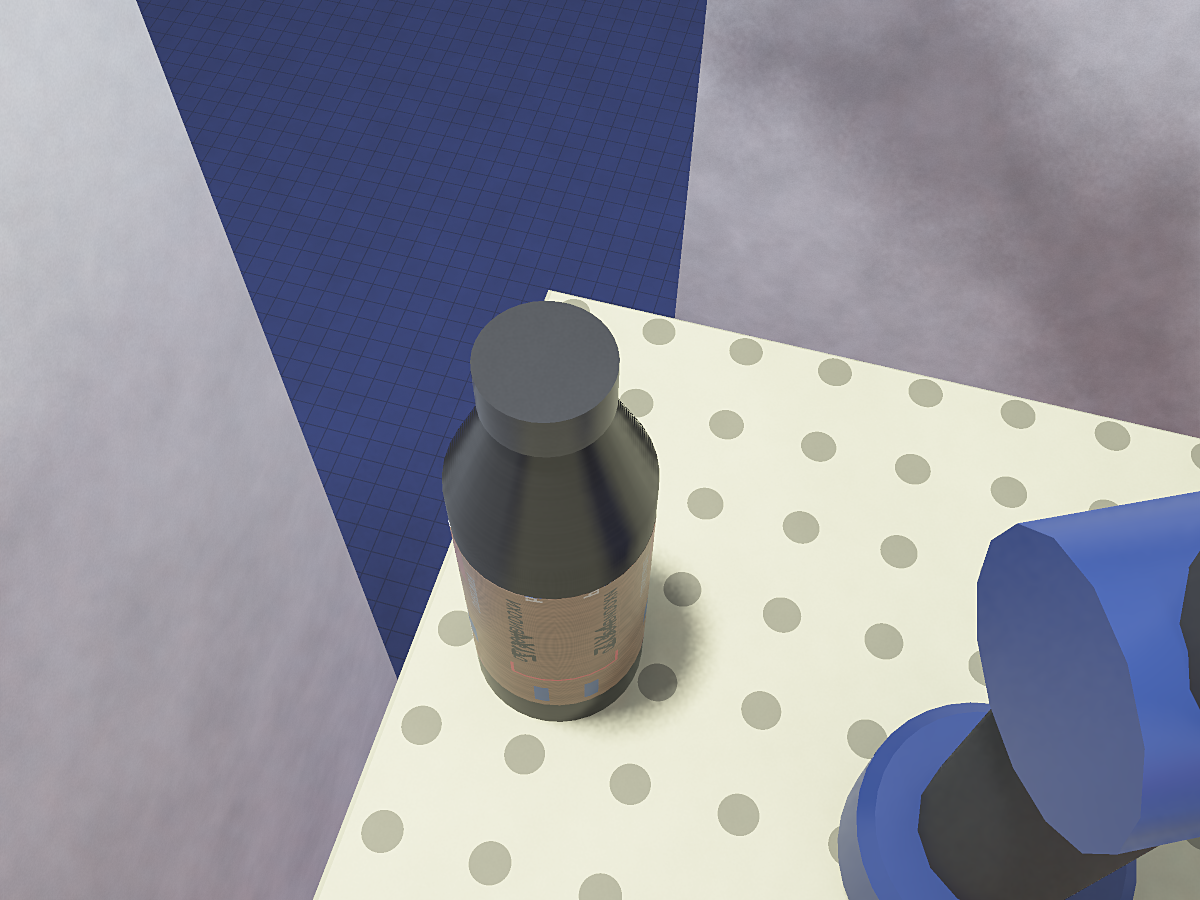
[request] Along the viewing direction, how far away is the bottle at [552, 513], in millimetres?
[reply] 255 mm.
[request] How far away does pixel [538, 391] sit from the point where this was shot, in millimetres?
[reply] 236 mm.
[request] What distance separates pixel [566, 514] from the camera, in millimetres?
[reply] 256 mm.
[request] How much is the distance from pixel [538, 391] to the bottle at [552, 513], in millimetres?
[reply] 32 mm.
